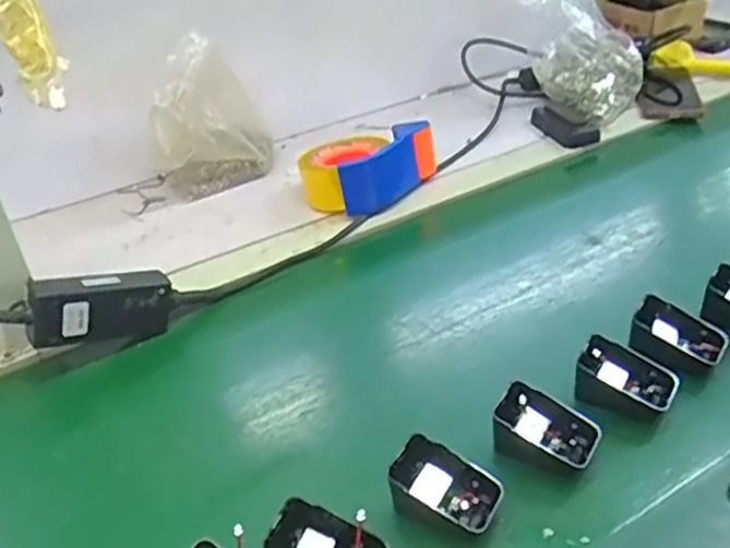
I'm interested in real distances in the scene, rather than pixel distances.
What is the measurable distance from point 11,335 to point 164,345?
131 mm

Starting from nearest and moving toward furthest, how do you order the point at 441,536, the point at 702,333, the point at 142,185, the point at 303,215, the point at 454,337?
the point at 441,536 → the point at 702,333 → the point at 454,337 → the point at 303,215 → the point at 142,185

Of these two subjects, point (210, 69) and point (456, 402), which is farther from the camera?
point (210, 69)

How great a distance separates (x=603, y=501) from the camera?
46.6 centimetres

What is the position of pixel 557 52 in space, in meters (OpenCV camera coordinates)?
(0.268, -0.308, 1.001)

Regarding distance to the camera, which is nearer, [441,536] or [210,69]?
[441,536]

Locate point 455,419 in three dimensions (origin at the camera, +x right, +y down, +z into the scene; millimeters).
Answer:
(84, 135, 667)

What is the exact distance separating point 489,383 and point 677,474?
7.48 inches

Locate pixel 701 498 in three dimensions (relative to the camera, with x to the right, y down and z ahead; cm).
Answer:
(21.5, 14.3, 45.9)

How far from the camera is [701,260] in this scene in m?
1.064

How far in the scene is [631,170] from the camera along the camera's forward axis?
0.955 meters

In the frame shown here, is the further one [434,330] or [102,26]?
[102,26]

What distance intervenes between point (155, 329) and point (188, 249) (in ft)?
0.360

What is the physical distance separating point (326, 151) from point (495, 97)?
0.313m

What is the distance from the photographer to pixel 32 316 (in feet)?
1.893

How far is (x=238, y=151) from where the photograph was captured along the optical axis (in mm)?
885

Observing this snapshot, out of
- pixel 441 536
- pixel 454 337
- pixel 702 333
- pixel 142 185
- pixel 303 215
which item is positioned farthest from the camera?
pixel 142 185

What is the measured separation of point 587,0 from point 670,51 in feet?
0.483

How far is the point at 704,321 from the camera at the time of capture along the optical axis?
0.582 meters

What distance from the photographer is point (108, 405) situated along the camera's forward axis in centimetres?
64.6

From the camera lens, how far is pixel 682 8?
3.801 feet

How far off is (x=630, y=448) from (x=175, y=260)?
44.2 centimetres

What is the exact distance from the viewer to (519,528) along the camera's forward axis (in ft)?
1.504
